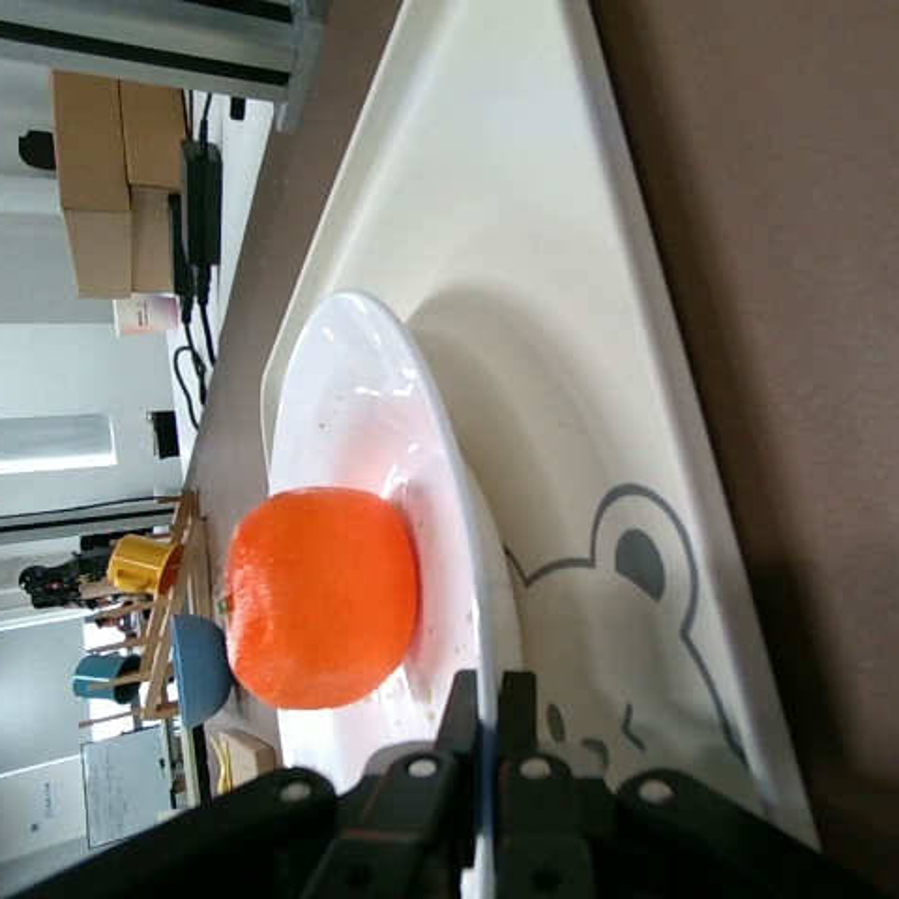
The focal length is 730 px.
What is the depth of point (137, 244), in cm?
88.3
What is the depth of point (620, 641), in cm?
16.3
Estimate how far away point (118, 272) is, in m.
0.920
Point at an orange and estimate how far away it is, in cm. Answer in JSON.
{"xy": [321, 560], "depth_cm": 22.1}
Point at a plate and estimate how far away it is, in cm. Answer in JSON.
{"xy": [362, 420], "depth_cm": 25.1}
